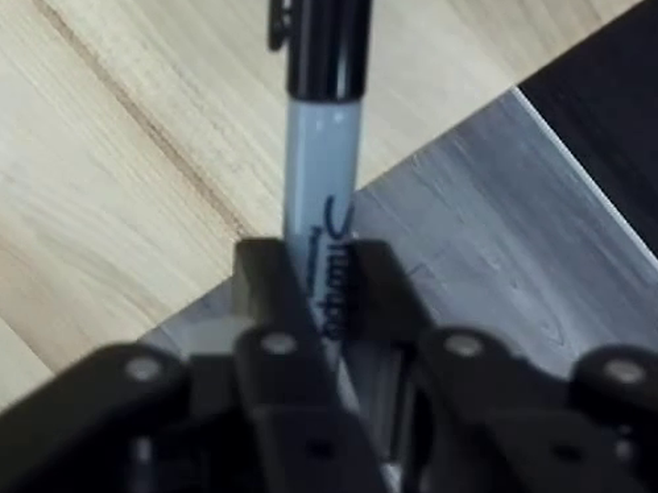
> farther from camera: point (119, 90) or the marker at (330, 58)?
Point (119, 90).
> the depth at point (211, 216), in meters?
Approx. 0.342 meters.
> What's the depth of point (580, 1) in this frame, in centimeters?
Approx. 29.1 centimeters.
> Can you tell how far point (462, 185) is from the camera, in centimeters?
Approx. 126.1 centimeters.
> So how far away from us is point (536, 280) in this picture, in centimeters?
Approx. 130.1 centimeters.
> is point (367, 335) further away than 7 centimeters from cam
Yes.
